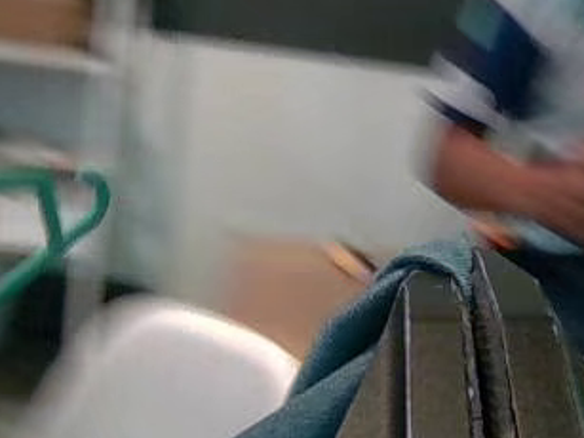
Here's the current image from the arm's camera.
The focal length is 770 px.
The 3D distance between the point at (389, 372) and the point at (518, 294) comes to 0.02 meters.
The distance of the point at (569, 429) from the point at (385, 301) is about 0.05 meters.
Between the point at (385, 301) and the point at (389, 372), the greater distance from the camera belongs to the point at (385, 301).
Comparing the point at (510, 149) with the point at (518, 294), the object at greater depth is the point at (510, 149).
The point at (569, 429) appears at a camera distance of 0.07 meters.
The distance from the camera to the point at (577, 52) is 0.83 meters.
